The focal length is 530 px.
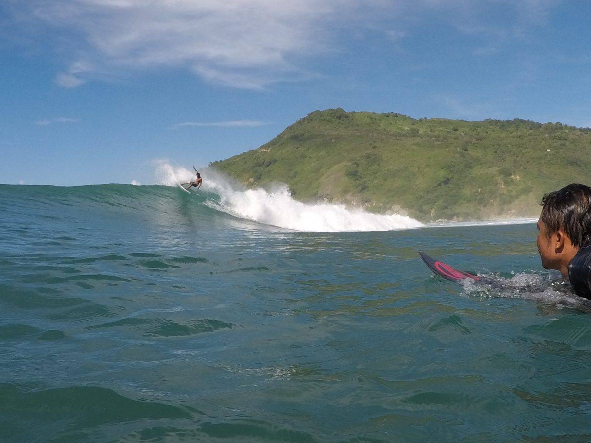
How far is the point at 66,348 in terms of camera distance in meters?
3.63

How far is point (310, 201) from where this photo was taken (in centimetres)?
6694

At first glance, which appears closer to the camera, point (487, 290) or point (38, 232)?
point (487, 290)

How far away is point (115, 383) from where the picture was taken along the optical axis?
293cm

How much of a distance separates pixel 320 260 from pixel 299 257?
20.7 inches

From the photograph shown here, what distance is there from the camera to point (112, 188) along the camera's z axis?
2223 cm

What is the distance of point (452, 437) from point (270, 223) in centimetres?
2061

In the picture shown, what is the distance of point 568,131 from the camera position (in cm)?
7041

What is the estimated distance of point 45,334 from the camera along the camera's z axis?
3.95 meters

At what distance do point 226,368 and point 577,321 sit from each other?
2.59 meters

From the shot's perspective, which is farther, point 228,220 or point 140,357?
point 228,220

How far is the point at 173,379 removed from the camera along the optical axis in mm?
3040

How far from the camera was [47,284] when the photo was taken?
570cm

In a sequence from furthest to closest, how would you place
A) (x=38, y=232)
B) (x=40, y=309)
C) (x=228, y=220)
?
(x=228, y=220) > (x=38, y=232) > (x=40, y=309)

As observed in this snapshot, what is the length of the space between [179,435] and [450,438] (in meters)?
1.11

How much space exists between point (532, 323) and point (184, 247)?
7.51m

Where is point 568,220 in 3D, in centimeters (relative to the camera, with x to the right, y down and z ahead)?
(182, 0, 336)

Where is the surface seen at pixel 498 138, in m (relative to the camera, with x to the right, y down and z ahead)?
(26.59, -10.77, 66.32)

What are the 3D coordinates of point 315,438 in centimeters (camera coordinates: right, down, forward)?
(9, 88, 221)

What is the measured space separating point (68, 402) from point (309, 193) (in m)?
67.8

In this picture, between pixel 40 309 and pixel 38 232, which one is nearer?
pixel 40 309

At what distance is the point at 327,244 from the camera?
12.6 meters

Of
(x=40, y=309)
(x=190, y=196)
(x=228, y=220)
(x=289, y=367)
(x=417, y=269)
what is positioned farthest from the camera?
(x=190, y=196)
